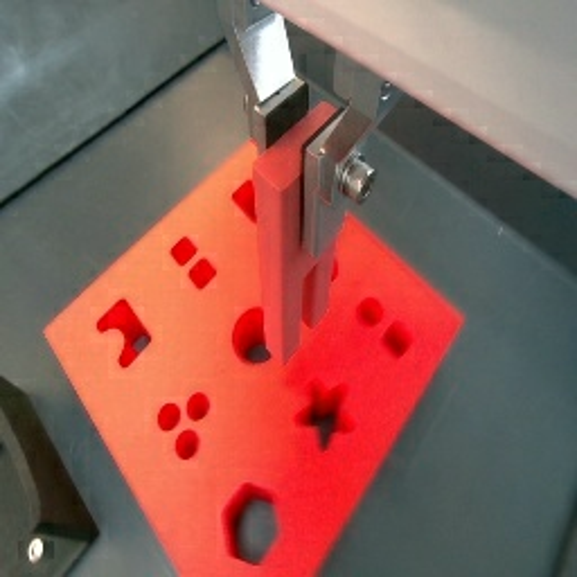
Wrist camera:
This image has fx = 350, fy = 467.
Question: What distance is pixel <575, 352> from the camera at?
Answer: approx. 30.8 centimeters

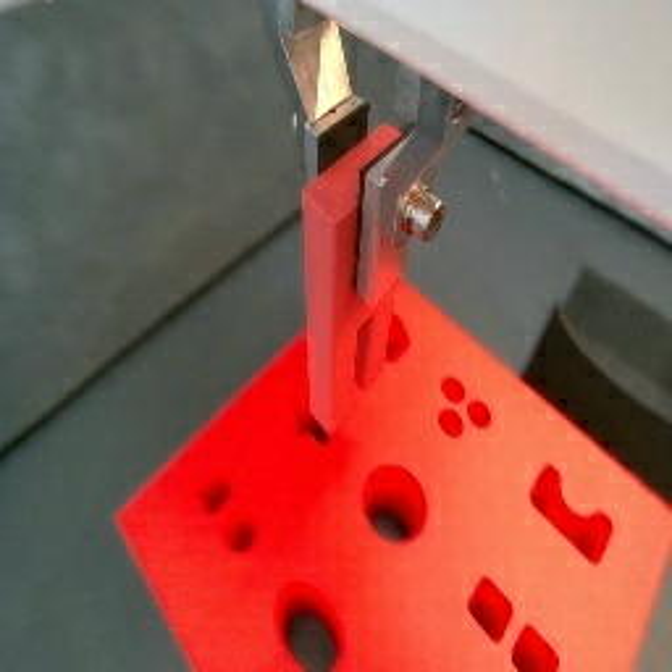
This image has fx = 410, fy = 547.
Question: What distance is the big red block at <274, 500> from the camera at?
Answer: approx. 23.5 centimeters

